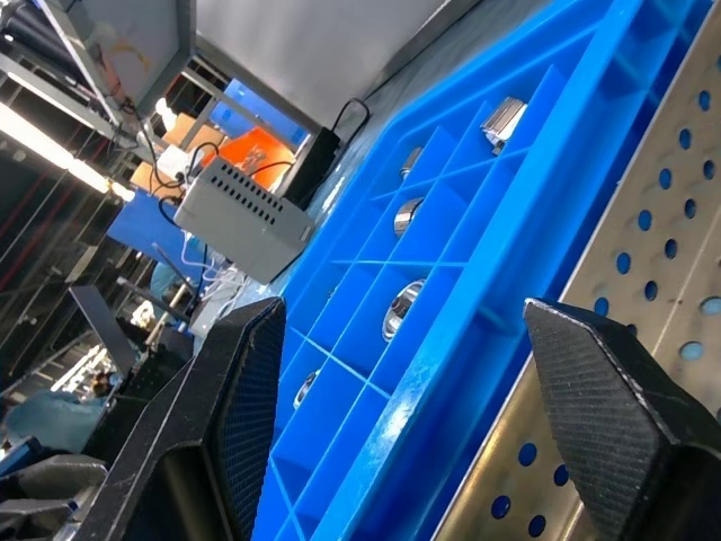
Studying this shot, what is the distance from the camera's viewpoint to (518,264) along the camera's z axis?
0.127 metres

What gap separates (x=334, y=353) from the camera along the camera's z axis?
227 mm

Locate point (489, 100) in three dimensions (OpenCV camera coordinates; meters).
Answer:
(0.075, -0.098, 0.251)

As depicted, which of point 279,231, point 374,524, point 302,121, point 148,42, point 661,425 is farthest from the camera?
point 302,121

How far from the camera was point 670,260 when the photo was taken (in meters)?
0.134

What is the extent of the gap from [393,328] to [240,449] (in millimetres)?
148

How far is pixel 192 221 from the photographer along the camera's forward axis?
0.674 metres

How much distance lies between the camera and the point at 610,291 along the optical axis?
0.411ft

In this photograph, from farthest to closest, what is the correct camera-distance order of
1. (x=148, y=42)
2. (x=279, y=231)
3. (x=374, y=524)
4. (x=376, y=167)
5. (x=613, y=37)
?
(x=148, y=42) > (x=279, y=231) > (x=376, y=167) > (x=613, y=37) > (x=374, y=524)

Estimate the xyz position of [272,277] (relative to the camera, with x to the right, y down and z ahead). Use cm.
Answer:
(-13.5, 0.5, 72.6)

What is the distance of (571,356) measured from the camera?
0.085 metres

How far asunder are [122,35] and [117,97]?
15.6 cm

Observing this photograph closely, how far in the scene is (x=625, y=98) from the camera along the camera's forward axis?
0.458 ft

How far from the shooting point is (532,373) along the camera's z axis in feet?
0.374

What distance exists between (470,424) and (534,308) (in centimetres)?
3.7

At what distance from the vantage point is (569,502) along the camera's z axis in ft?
0.397

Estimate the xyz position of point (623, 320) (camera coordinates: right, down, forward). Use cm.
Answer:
(7.6, 1.3, 12.7)

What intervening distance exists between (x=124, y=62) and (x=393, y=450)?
91.6 centimetres

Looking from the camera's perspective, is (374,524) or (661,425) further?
(374,524)

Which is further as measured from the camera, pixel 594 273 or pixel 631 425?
pixel 594 273

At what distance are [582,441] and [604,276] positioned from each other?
0.198 ft

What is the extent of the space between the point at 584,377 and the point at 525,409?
0.037 m

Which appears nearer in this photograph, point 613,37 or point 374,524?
point 374,524
